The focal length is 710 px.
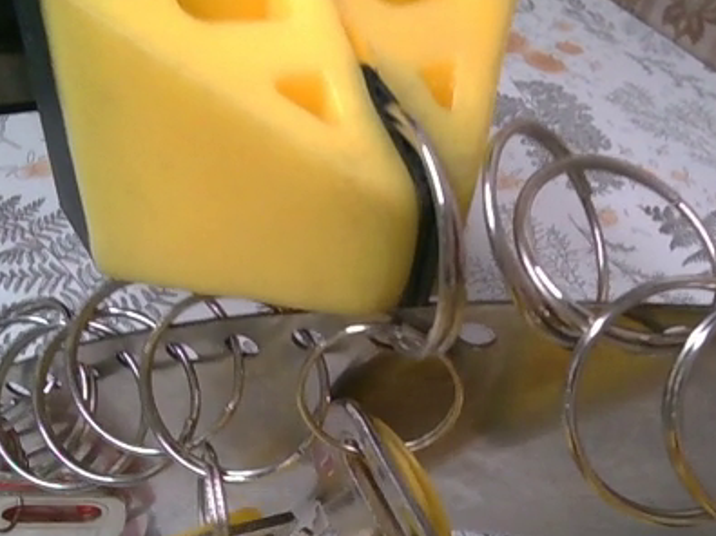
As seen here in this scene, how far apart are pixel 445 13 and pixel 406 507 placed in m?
0.06

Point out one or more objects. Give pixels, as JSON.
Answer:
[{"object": "key", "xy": [381, 516]}]

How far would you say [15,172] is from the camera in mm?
384

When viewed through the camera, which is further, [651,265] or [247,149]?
[651,265]

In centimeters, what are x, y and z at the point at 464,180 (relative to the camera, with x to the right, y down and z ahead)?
(1.0, -0.8, 6.5)

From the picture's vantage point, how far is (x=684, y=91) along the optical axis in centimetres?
54.5

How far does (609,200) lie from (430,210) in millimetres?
399

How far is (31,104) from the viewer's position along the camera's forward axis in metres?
0.13

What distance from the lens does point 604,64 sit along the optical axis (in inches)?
21.94

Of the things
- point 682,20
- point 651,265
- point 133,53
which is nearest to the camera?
point 133,53

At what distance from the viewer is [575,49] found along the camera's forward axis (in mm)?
569

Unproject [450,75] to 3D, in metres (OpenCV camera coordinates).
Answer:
(0.009, -0.019, 0.071)

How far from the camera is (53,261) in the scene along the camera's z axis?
13.46 inches

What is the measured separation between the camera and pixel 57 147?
0.08 metres

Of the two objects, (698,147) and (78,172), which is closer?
(78,172)

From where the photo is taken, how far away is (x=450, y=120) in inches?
2.64
